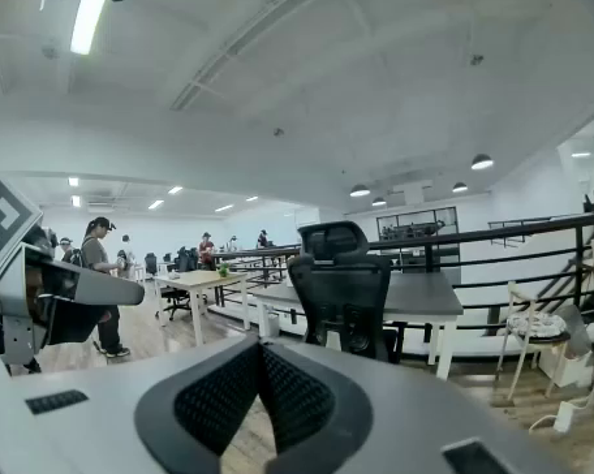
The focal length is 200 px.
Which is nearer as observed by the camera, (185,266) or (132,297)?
(132,297)

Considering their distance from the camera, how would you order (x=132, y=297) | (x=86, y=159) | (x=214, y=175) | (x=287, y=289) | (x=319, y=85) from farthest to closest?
(x=214, y=175)
(x=319, y=85)
(x=86, y=159)
(x=287, y=289)
(x=132, y=297)

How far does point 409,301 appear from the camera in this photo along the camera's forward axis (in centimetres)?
89.5

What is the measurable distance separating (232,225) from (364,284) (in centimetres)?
451.6

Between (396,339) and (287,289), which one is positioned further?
(287,289)

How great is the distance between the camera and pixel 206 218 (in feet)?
15.639

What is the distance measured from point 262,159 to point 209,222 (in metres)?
2.244

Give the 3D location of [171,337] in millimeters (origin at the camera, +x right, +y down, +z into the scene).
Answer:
(-1518, 1284, 1956)

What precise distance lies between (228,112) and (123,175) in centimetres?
198.6

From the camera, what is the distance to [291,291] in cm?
130.1

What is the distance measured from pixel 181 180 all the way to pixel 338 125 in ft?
9.929

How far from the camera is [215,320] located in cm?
256.9

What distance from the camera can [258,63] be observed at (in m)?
2.067

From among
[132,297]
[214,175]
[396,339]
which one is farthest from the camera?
[214,175]

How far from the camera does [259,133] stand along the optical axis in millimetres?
3553

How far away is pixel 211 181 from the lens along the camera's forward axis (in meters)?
3.049

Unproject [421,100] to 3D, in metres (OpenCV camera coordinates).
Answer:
(2.273, -2.336, 2.864)

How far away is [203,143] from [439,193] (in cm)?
631.9

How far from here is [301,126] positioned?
3515 millimetres

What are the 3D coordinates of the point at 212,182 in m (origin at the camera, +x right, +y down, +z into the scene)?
(-1.412, -0.940, 3.073)

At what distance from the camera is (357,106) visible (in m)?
3.068

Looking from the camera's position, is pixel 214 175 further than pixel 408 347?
Yes

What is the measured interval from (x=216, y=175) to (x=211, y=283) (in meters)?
2.048
